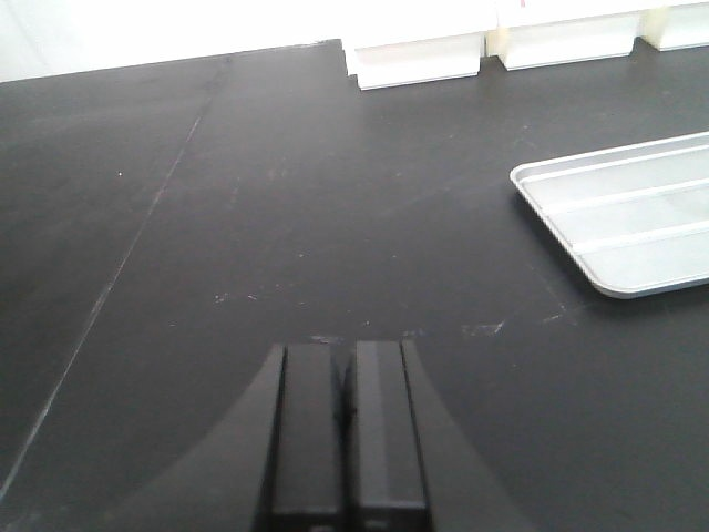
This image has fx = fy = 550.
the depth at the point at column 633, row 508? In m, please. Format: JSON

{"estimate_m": 0.213}

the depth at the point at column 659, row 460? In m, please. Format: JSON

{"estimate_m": 0.227}

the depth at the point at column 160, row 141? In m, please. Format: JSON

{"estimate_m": 0.562}

